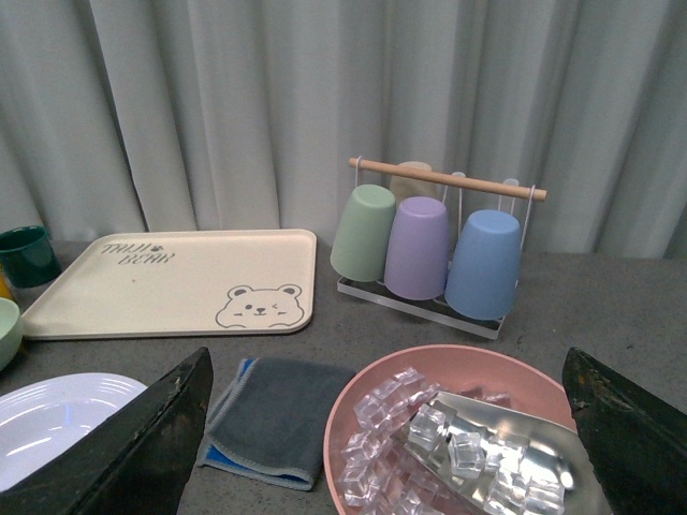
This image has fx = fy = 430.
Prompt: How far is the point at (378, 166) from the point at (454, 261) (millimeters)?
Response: 178 mm

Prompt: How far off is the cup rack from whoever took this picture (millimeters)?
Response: 540 mm

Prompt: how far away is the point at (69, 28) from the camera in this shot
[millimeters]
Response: 576 mm

